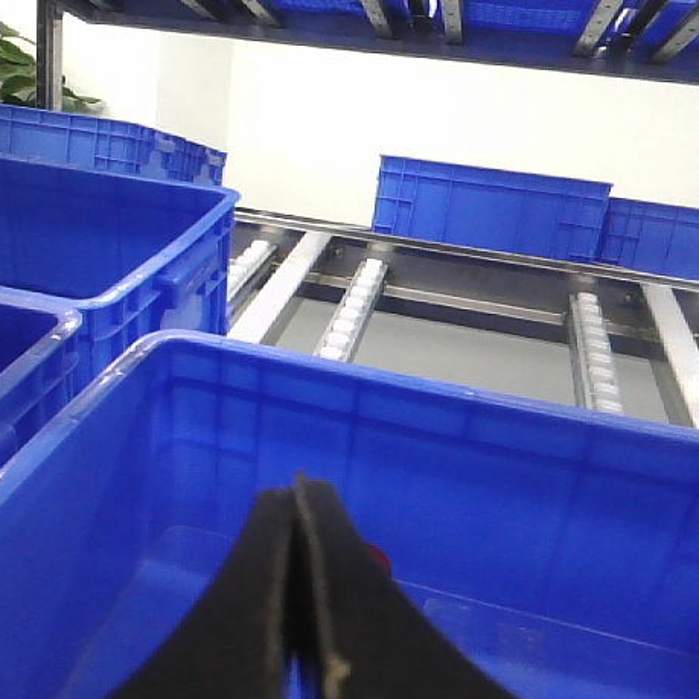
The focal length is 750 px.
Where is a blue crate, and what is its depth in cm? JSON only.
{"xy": [434, 201], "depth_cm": 146.1}
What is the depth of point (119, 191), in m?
0.829
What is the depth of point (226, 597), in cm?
8.2
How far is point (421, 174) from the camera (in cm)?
145.6
